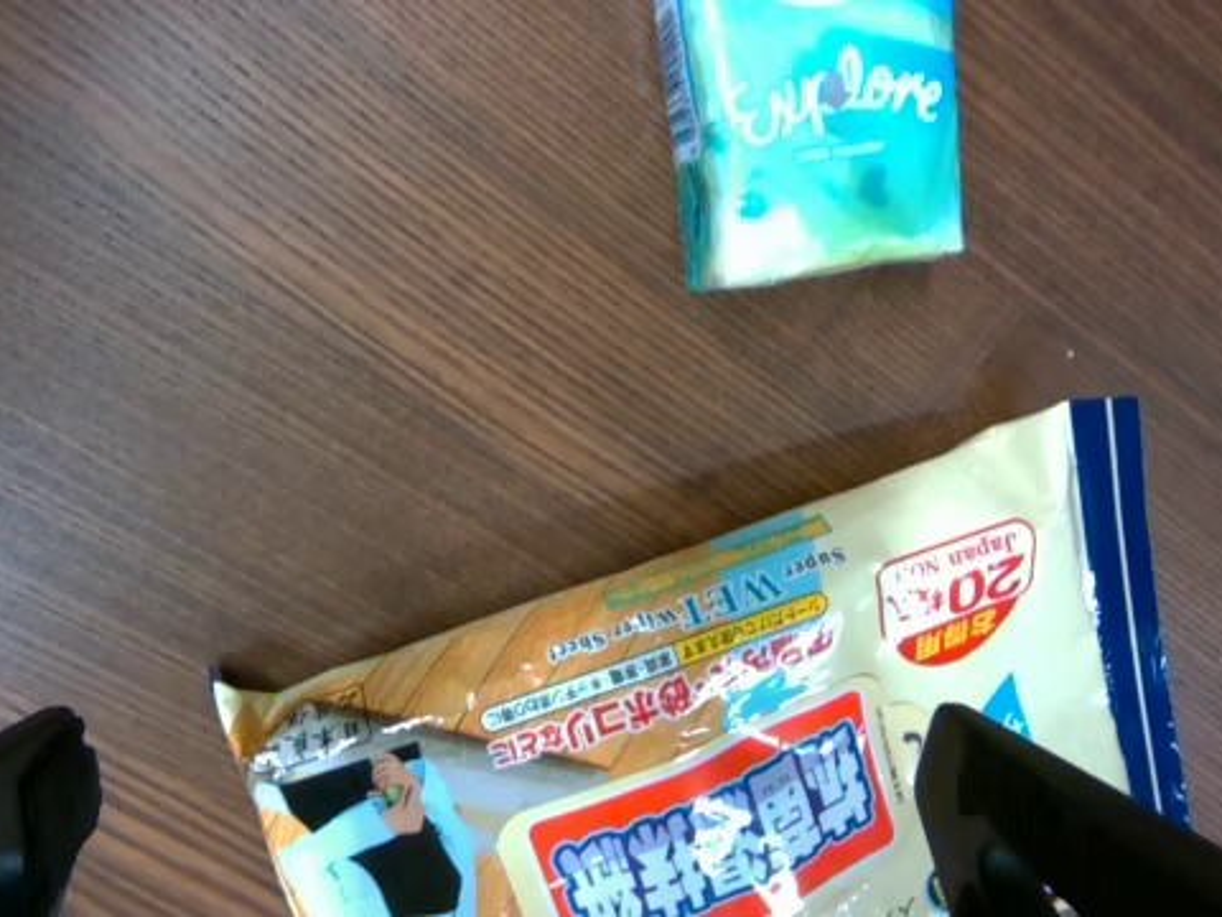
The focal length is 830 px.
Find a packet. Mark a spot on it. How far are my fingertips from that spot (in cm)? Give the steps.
Where the fingertips would meet: at (500, 752), depth ≈ 9.5 cm
Packet: at (808, 80), depth ≈ 15.6 cm
Ahead = object depth − fingertip depth = 15.6 − 9.5 = 6.1 cm
Right of the fingertips ≈ 5.8 cm
Down from the fingertips ≈ -10.6 cm
Distance = √(ahead² + right² + down²) = √(6.1² + 5.8² + (-10.6)²) = 13.5 cm
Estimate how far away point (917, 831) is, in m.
0.20
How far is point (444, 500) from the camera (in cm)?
19.8
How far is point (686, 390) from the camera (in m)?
0.20
